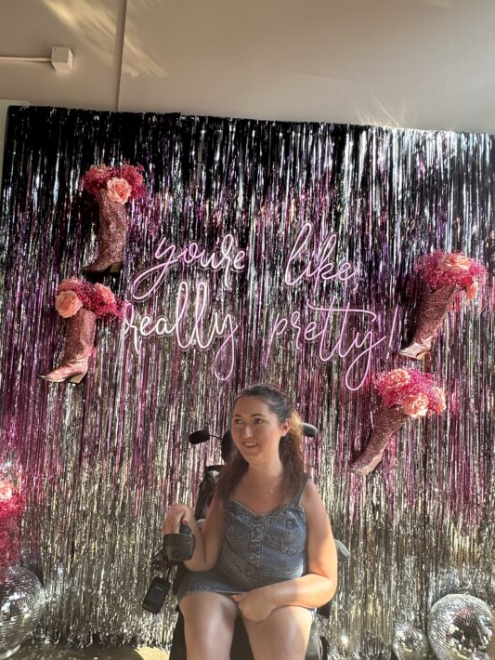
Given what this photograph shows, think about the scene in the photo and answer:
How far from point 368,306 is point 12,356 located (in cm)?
208

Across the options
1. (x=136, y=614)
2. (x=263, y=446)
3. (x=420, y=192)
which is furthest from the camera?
(x=420, y=192)

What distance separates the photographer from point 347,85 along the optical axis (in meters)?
2.94

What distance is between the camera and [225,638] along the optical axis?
1390mm

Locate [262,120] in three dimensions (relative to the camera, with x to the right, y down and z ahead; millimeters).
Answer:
(83, -1237, 2805)

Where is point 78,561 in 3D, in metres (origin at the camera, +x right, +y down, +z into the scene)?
(-0.95, 1.31, 2.36)

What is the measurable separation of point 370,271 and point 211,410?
1.21 metres

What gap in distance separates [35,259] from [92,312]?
51cm

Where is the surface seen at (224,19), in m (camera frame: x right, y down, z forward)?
(-0.15, -1.91, 2.98)

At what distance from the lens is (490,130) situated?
9.61ft

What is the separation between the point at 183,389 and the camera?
2.50 m

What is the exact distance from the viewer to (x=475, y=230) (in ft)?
8.92

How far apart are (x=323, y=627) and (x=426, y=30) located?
363 centimetres

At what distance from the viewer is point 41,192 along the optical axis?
2.70 meters

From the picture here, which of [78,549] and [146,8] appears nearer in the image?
[78,549]

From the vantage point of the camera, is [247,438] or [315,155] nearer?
[247,438]

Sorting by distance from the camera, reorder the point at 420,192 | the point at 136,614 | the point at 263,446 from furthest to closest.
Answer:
the point at 420,192 > the point at 136,614 > the point at 263,446

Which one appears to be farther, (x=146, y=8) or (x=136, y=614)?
(x=146, y=8)

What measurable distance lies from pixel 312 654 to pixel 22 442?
189cm

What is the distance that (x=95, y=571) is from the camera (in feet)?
7.71

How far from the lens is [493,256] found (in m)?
2.70

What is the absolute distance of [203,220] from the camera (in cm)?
265

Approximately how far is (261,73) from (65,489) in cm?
276
